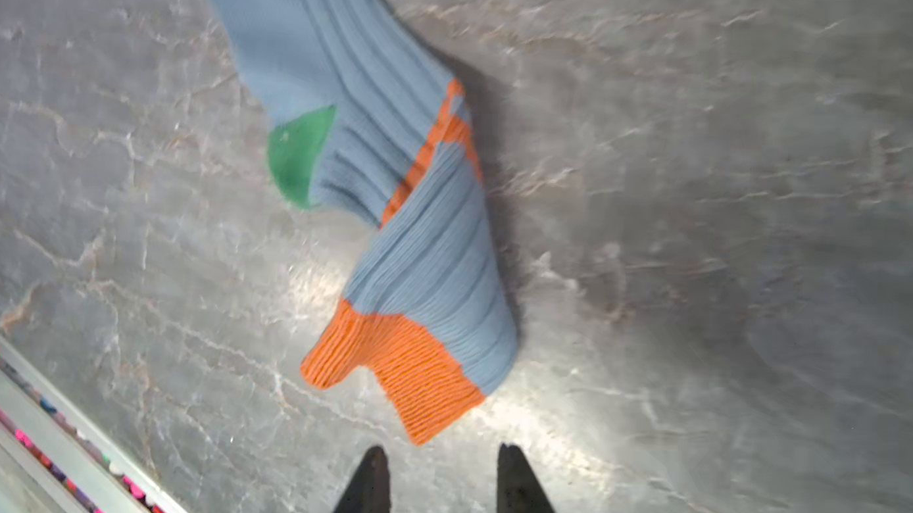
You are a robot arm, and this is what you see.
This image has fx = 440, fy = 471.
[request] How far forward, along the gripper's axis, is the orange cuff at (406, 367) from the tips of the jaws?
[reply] about 7.2 cm
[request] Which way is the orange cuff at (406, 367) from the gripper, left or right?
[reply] left
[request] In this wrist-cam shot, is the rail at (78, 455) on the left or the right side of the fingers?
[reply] left
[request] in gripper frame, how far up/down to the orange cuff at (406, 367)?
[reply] down by 3.9 cm
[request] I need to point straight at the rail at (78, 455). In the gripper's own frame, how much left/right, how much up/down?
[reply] left by 21.2 cm; down by 14.0 cm
